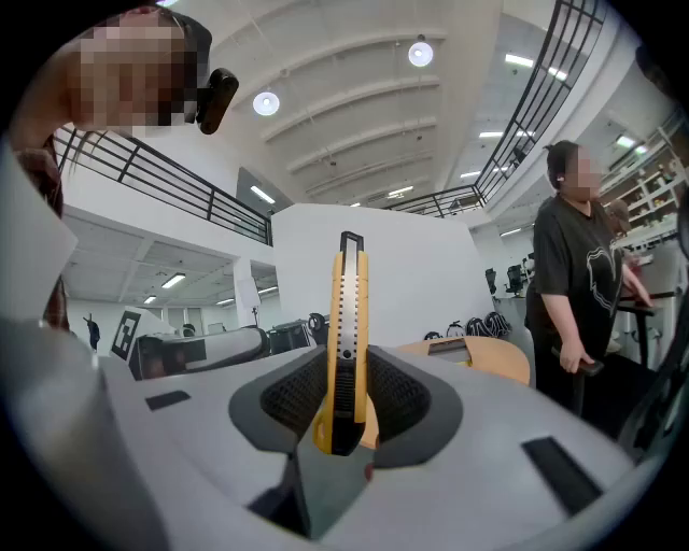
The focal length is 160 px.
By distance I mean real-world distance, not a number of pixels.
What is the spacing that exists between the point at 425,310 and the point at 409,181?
22.788 feet

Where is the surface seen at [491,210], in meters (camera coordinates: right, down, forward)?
(4.264, -1.804, 3.718)

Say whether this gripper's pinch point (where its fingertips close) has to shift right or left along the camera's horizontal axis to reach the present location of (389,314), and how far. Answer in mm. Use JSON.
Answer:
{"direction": "right", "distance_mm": 760}

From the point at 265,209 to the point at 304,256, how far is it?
4130 mm

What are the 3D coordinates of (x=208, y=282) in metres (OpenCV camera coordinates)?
(-4.273, 0.345, 4.127)

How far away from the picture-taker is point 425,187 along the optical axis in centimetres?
736.3

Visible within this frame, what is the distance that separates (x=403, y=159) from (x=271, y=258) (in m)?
6.16

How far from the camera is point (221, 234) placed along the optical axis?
250.8cm

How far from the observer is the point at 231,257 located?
9.120ft

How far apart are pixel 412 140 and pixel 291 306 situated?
695.4 cm

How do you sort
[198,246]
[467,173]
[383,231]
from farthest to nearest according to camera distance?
1. [467,173]
2. [383,231]
3. [198,246]

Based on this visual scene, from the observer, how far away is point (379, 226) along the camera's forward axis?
10.214ft

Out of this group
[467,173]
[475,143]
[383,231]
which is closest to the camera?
[383,231]

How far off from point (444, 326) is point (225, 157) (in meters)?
6.15

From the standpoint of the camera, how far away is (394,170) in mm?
6407

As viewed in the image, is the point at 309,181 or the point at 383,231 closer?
the point at 383,231

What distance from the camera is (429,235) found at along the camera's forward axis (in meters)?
2.81

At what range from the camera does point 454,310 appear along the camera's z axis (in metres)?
2.48

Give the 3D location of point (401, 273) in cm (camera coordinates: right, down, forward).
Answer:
(97.3, 4.6, 285.9)

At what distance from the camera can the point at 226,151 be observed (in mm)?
3066

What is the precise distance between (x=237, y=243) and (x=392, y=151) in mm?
6250

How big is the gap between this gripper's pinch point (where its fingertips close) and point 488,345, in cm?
109.5

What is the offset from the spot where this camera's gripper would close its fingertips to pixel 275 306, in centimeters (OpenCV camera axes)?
(-305.8, 143.3, 641.5)

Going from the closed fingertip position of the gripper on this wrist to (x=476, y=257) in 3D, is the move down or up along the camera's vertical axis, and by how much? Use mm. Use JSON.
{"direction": "up", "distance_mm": 300}

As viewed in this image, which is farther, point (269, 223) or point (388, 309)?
point (269, 223)

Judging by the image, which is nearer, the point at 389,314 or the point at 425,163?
the point at 389,314

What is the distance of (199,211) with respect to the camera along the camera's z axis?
2.29 m
